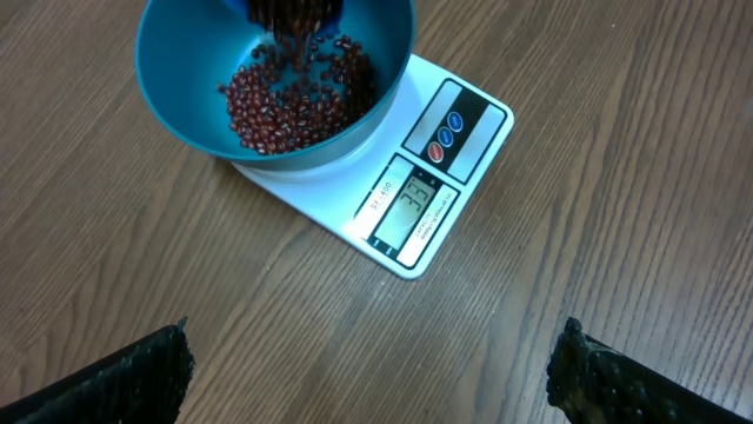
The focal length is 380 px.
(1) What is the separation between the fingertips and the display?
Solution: 19.0 cm
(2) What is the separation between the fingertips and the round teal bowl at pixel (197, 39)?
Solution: 26.3 cm
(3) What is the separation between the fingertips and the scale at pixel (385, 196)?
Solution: 18.7 cm
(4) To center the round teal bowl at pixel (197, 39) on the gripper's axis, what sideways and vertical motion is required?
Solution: 12.7 cm to the left; 6.4 cm up
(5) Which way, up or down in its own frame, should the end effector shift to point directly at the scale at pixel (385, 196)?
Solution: down
